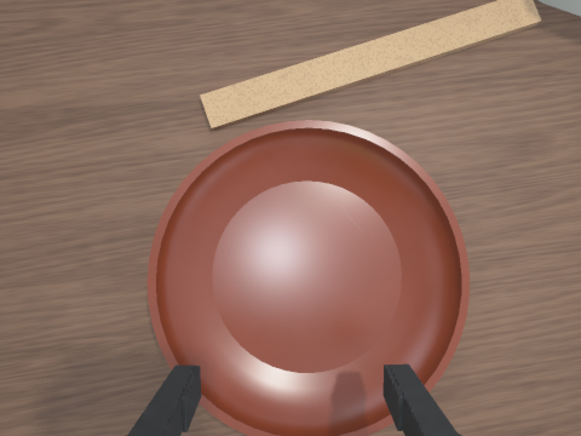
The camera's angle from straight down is 6°.
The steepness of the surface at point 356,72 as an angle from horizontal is 0°.
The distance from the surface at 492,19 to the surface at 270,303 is 7.4 inches.
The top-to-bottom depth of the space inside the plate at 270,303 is 0.7 inches.
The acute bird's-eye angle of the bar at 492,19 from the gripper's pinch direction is 19°.
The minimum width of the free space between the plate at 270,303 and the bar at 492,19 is 0.6 inches.
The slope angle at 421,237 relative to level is 28°.
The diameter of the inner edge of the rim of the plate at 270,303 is 5.4 inches.
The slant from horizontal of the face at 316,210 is 0°.
